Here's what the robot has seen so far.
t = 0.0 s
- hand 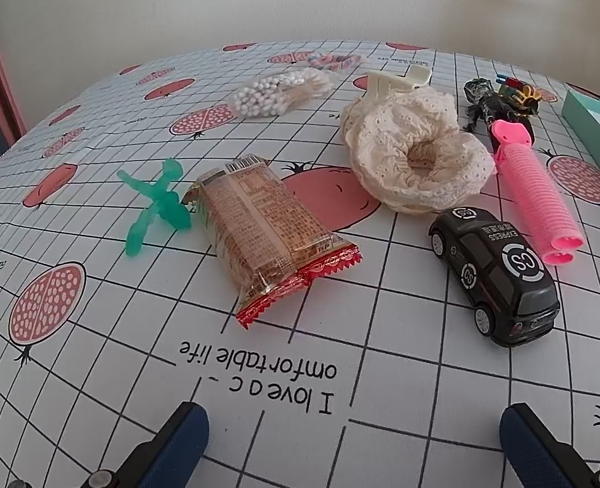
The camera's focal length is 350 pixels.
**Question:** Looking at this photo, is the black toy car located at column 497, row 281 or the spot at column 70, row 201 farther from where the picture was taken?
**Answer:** The spot at column 70, row 201

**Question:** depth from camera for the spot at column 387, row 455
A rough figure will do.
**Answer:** 9 cm

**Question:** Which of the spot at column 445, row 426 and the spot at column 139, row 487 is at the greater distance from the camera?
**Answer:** The spot at column 445, row 426

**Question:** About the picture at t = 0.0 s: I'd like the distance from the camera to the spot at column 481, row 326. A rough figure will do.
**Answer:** 11 cm

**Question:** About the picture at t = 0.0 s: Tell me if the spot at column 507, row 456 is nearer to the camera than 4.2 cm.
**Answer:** Nope

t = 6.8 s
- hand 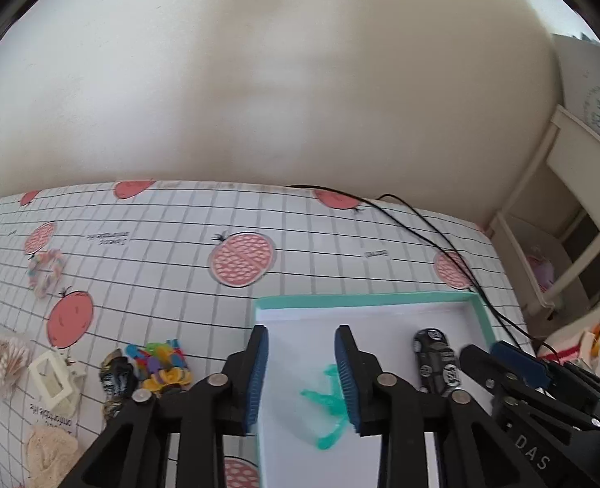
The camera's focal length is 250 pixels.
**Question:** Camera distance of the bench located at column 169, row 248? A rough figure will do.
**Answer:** 23 cm

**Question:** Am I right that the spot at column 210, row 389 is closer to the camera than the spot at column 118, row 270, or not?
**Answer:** Yep

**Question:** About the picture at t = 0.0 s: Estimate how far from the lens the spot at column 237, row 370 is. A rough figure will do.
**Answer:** 11 cm

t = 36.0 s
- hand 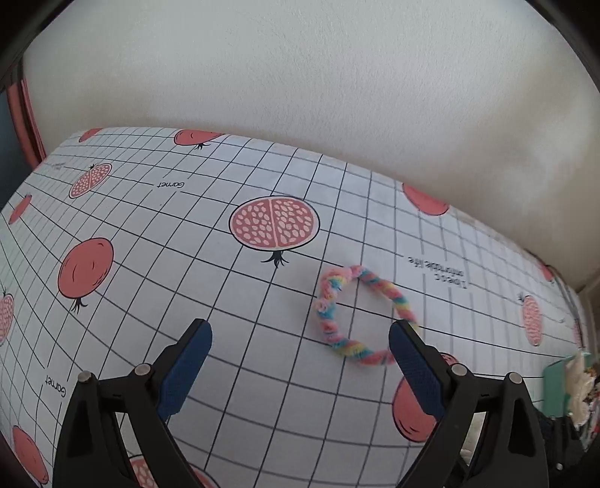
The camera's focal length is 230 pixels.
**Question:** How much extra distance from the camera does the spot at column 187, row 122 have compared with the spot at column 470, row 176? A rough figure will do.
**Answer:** 5 cm

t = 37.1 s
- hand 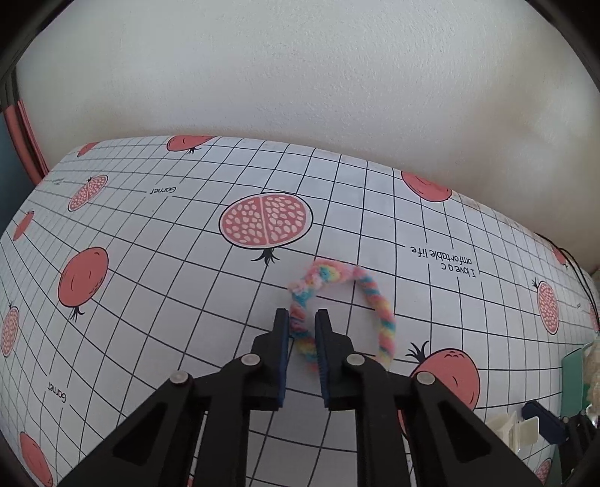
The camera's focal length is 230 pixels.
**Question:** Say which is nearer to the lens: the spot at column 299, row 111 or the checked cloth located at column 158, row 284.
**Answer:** The checked cloth located at column 158, row 284

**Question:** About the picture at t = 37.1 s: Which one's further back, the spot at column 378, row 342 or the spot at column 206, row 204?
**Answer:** The spot at column 206, row 204

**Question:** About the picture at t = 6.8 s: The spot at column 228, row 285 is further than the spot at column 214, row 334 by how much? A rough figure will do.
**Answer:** 3 cm

